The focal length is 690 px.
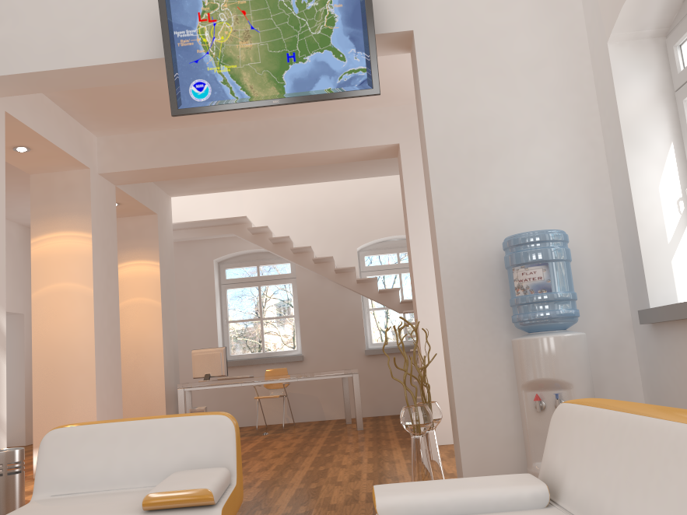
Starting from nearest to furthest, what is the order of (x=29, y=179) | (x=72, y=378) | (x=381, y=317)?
(x=72, y=378) < (x=29, y=179) < (x=381, y=317)

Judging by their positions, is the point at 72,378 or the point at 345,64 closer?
the point at 345,64

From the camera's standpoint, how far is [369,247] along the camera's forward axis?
36.9 ft

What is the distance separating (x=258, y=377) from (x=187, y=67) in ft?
16.0

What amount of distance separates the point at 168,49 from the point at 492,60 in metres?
2.13

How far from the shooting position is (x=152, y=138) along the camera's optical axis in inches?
282

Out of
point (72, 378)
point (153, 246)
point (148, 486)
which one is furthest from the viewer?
point (153, 246)

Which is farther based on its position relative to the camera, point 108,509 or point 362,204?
point 362,204

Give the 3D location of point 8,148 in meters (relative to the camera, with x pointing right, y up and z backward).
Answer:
(-3.03, 0.99, -6.12)

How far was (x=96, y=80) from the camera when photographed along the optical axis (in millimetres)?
4912

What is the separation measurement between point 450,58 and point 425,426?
7.80 ft

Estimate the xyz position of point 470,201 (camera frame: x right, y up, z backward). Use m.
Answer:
(0.81, 0.36, -4.42)

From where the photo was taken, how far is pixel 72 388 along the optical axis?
21.7 ft

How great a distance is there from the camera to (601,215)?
4375 mm

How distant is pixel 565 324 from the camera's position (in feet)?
12.8

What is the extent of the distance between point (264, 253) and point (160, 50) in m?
6.77

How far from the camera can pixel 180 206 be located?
11111 millimetres

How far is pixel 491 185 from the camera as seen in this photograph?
14.5 ft

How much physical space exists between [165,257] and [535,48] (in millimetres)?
6174

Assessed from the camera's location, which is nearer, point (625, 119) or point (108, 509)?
point (108, 509)

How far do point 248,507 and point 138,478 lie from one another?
1.40 meters

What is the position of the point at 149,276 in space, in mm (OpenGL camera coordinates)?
(-2550, -251, -9010)

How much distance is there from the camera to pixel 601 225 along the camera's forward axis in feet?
14.3
